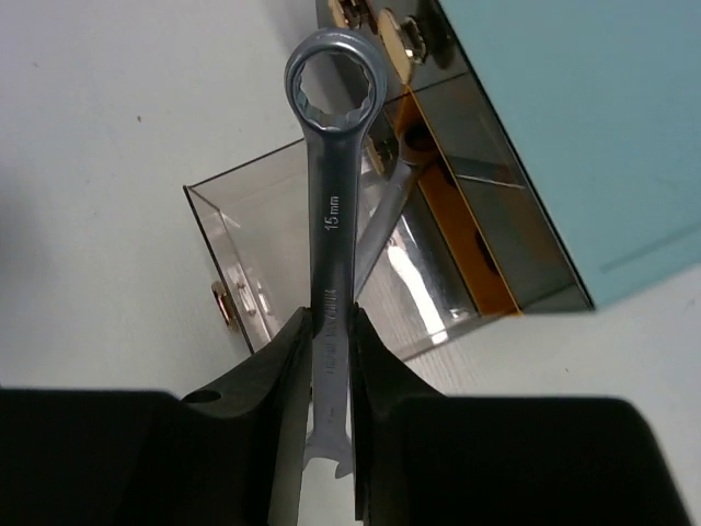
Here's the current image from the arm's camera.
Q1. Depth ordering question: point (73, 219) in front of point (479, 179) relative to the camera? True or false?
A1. False.

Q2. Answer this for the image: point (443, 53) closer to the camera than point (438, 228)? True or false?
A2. True.

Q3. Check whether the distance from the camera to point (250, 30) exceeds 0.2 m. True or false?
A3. True.

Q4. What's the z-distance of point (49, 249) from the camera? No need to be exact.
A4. 0.41 m.

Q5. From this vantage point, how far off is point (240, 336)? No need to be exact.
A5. 0.40 m.

